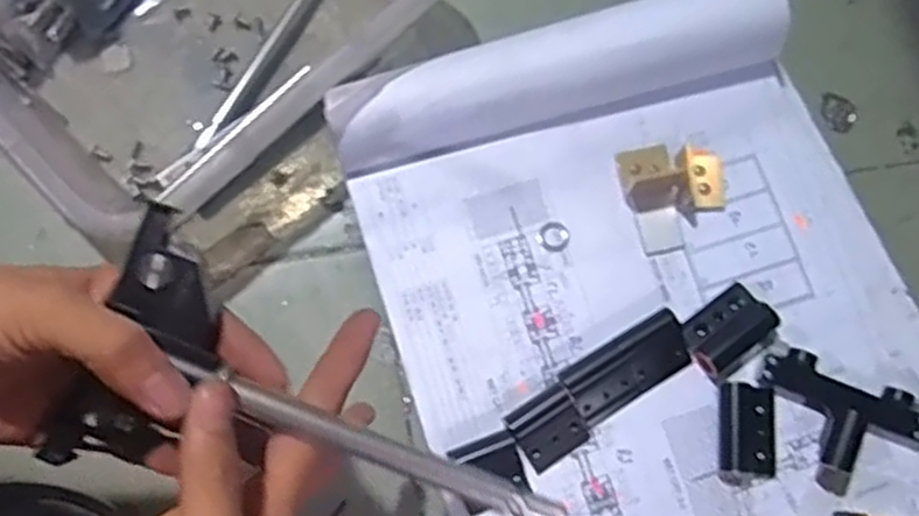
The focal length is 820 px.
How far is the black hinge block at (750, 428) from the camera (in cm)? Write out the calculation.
Edge pixels: (744, 382), (743, 486)
True span ≈ 6.4 cm
Span in the image = sqrt((744 - 743)^2 + (486 - 382)^2) = 104 px
Distance = focal length * true span / span in the image = 820 * 6.4 / 104 = 50.5 cm
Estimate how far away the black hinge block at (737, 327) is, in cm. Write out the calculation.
Edge pixels: (694, 359), (765, 302)
True span ≈ 5.7 cm
Span in the image = sqrt((765 - 694)^2 + (359 - 302)^2) = 91 px
Distance = focal length * true span / span in the image = 820 * 5.7 / 91 = 51.4 cm
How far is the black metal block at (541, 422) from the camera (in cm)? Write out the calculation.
Edge pixels: (518, 447), (577, 408)
True span ≈ 4.3 cm
Span in the image = sqrt((577 - 518)^2 + (447 - 408)^2) = 71 px
Distance = focal length * true span / span in the image = 820 * 4.3 / 71 = 49.7 cm
